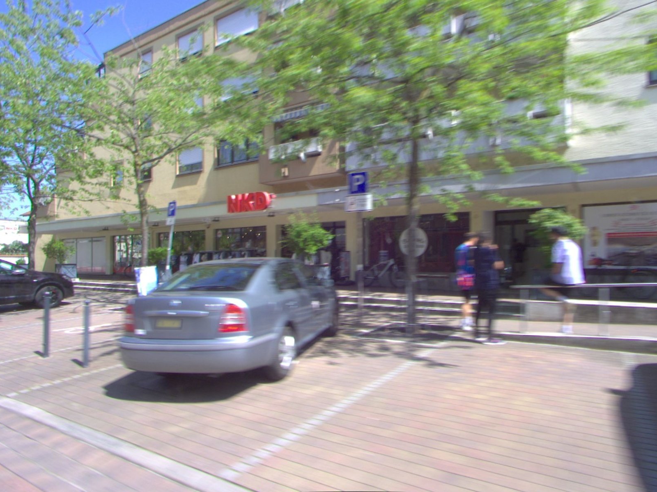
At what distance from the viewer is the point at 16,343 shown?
7.61 meters

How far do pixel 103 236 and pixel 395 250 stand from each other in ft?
63.4

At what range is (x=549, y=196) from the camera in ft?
35.8

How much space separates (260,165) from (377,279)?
24.5ft

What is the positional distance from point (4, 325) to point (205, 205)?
7.81 meters

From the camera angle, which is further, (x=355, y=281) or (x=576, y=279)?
(x=355, y=281)

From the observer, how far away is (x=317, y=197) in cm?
1308

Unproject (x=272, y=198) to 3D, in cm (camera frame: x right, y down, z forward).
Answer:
(-193, -159, 1413)

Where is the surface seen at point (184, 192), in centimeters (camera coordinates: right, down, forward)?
(-709, -256, 2045)

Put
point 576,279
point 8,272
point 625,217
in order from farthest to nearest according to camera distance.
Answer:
point 8,272, point 625,217, point 576,279

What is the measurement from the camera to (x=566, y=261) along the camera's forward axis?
19.4 feet

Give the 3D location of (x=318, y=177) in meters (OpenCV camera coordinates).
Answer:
(-0.38, -2.48, 15.34)

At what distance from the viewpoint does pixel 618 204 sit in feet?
32.8

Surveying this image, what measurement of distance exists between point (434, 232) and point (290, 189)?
806 cm

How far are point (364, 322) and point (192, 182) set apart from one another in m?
14.5

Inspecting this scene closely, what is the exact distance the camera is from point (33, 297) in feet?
41.0

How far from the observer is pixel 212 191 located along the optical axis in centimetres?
1925

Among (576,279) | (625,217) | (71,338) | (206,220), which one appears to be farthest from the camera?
(206,220)

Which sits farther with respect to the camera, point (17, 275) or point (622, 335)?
point (17, 275)

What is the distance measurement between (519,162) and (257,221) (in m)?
10.6

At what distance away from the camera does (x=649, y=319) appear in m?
6.94

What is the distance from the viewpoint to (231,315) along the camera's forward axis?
4204mm

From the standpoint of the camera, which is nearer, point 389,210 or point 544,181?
point 544,181
